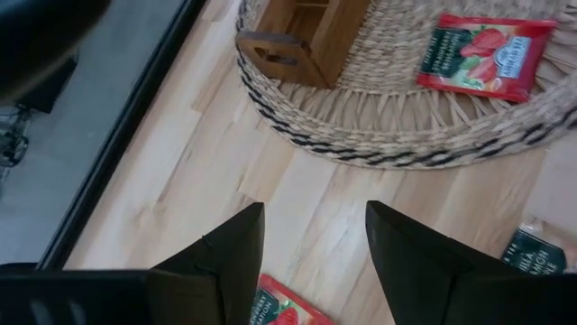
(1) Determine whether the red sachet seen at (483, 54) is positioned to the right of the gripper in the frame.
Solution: yes
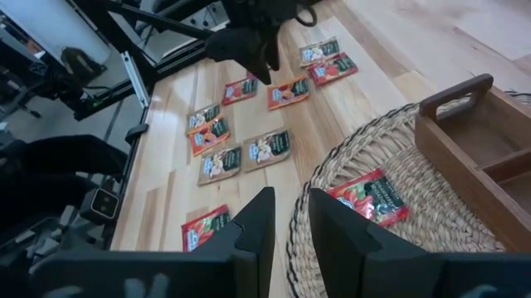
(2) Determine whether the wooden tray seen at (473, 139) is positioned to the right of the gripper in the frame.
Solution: yes
